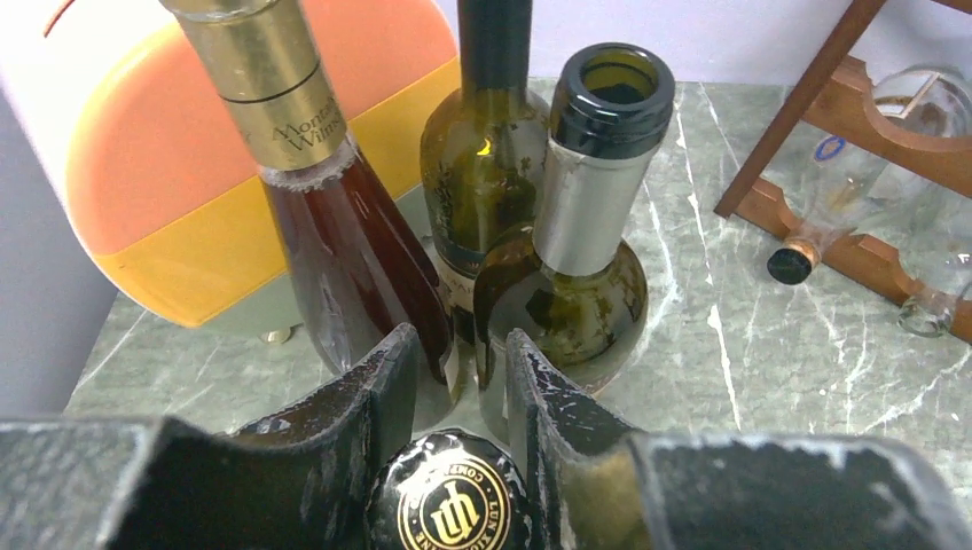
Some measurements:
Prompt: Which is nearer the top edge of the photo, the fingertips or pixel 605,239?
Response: pixel 605,239

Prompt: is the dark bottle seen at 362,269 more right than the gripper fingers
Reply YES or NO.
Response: NO

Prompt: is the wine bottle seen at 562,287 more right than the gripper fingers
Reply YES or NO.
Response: YES

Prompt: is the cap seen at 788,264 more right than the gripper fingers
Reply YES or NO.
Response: YES

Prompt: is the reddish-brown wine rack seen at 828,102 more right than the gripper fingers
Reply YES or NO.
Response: YES

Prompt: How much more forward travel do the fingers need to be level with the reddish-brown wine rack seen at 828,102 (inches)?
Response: 9 inches

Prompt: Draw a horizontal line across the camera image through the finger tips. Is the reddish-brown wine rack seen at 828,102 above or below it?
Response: above

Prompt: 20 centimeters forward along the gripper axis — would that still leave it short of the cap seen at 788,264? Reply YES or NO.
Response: NO

